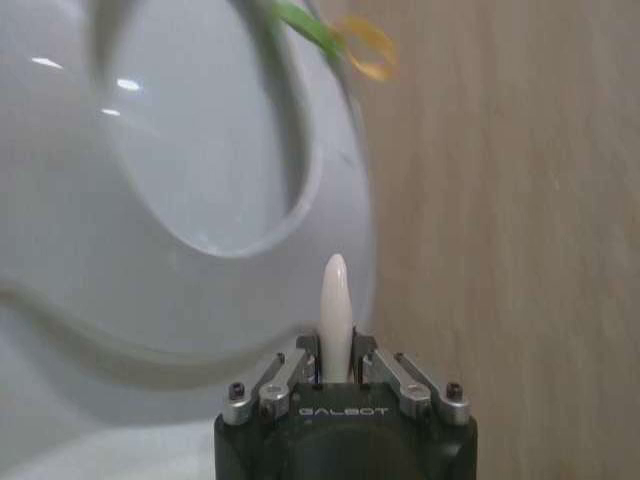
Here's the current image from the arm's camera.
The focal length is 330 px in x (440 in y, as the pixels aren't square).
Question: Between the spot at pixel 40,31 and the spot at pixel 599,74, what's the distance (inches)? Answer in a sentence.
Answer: The vector from the spot at pixel 40,31 to the spot at pixel 599,74 has a length of 27 inches.

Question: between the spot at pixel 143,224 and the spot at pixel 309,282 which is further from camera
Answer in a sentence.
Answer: Between the spot at pixel 143,224 and the spot at pixel 309,282, the more distant from the lens is the spot at pixel 309,282.

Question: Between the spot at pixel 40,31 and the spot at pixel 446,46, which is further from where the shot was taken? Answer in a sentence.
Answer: Between the spot at pixel 446,46 and the spot at pixel 40,31, the object deeper in the scene is the spot at pixel 446,46.

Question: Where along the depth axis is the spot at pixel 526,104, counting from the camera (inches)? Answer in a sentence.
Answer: The distance from the camera to the spot at pixel 526,104 comes out to 22 inches.

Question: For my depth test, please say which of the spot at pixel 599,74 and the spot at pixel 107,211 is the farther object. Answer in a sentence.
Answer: From the camera's viewpoint, the farther of the spot at pixel 599,74 and the spot at pixel 107,211 is the spot at pixel 599,74.

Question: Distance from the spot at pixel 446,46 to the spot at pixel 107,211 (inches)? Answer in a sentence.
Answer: Going straight from the spot at pixel 107,211 to the spot at pixel 446,46 covers 28 inches.

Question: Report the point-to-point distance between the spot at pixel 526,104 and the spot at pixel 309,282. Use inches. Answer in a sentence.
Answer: The straight-line distance between the spot at pixel 526,104 and the spot at pixel 309,282 is 19 inches.

